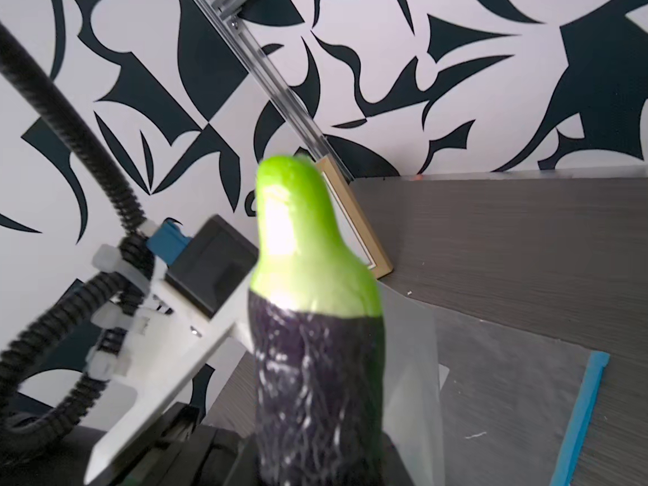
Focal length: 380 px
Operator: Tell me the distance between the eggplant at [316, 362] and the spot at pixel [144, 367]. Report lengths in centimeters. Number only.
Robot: 10.5
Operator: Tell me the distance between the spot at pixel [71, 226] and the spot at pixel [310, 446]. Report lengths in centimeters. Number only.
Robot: 64.5
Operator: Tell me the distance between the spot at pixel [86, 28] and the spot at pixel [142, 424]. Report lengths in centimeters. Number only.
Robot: 63.0
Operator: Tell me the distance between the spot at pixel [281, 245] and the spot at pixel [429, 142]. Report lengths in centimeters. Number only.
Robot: 61.2
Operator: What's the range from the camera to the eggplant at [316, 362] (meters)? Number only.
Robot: 0.067
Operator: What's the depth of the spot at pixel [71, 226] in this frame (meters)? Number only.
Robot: 0.579
